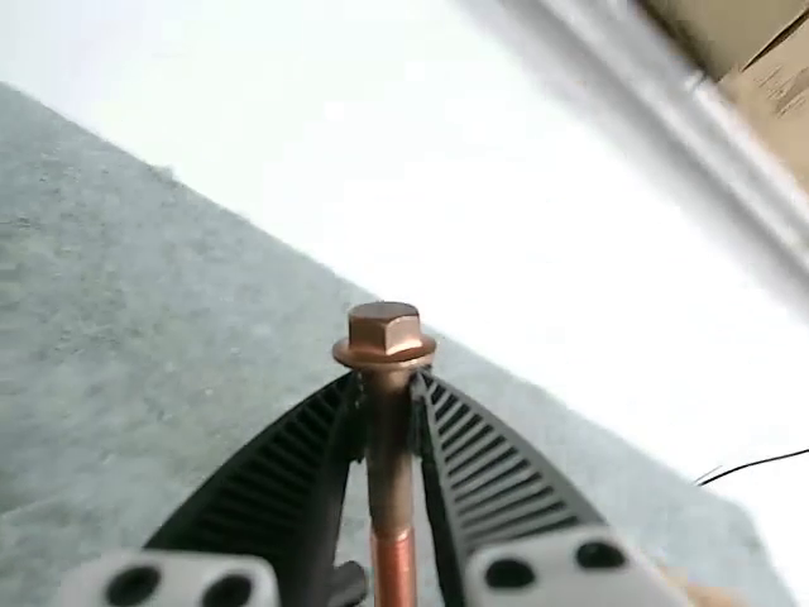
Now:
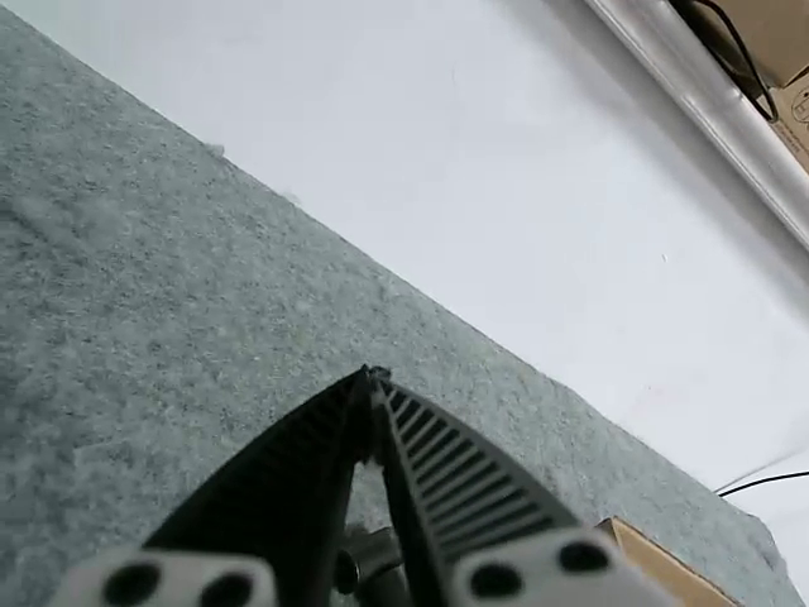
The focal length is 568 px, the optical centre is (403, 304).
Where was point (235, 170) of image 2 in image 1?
[186, 191]
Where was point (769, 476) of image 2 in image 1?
[749, 461]
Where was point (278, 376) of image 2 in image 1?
[232, 408]
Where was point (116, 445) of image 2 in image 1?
[48, 505]
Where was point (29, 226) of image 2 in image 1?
out of view
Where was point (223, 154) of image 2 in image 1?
[172, 176]
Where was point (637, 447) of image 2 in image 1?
[616, 443]
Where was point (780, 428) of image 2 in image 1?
[757, 414]
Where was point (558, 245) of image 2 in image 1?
[522, 249]
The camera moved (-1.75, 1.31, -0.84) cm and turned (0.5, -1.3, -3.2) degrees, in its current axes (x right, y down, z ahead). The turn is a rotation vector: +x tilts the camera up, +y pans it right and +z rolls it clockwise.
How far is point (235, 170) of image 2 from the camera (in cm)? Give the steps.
Same point in image 1: (186, 191)
Lens distortion: small
Without the rotation = (186, 191) rotated by (-0.5, 1.3, 3.2) degrees = (207, 186)
Disparity in x = 207 − 235 = -28 px
Pixels from centre = 207 − 403 = -196 px
Depth = (focal length × move right − pixels from centre × move ahead) / disparity = (568 × (-1.75) − (-196) × (-0.84)) / (-28) = (-994 − 164.64) / (-28) = -1158.64 / (-28) = 41.4 cm
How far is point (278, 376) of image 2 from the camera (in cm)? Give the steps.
Same point in image 1: (232, 408)
Lens distortion: small
Without the rotation = (232, 408) rotated by (-0.5, 1.3, 3.2) degrees = (240, 403)
Disparity in x = 240 − 278 = -38 px
Pixels from centre = 240 − 403 = -163 px
Depth = (focal length × move right − pixels from centre × move ahead) / disparity = (568 × (-1.75) − (-163) × (-0.84)) / (-38) = (-994 − 136.92) / (-38) = -1130.92 / (-38) = 29.8 cm
